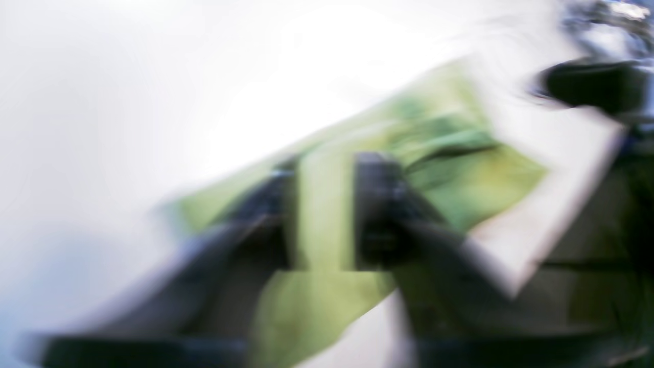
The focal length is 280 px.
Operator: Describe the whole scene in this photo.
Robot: A blurry view shows a yellowish-green, cloth-like item with a darker green patch lying on a white surface. Two dark gripper fingers reach in from the bottom of the view. Some dark and shiny things are at the upper right, and the area past the surface's edge is dark.
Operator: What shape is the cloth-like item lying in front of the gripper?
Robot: It is flat and irregular, with angular corners and parts that stick out.
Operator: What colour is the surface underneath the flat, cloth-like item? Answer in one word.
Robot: White
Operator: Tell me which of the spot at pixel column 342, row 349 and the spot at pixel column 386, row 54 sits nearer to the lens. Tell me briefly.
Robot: Going with the spot at pixel column 342, row 349.
